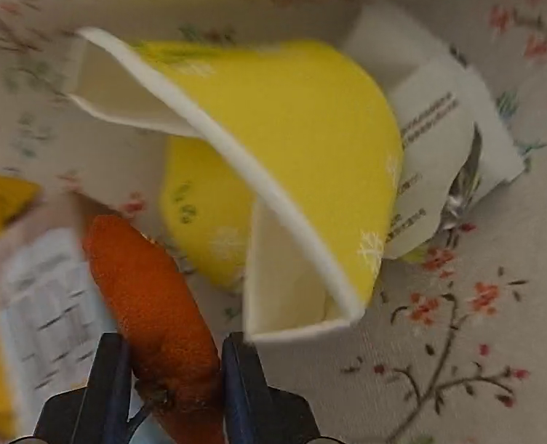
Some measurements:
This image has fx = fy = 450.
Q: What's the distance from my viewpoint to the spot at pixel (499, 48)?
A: about 17.0 centimetres
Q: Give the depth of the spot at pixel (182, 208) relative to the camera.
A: about 15.5 centimetres
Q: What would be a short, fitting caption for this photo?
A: Gripper beside a crumpled yellow cup
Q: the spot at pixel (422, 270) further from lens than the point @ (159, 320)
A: yes
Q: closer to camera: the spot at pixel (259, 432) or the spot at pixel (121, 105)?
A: the spot at pixel (259, 432)
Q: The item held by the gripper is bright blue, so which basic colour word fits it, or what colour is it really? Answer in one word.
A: Orange
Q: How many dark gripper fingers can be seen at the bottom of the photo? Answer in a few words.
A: Two fingers
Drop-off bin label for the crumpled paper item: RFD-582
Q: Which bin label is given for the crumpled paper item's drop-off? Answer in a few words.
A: RFD-582
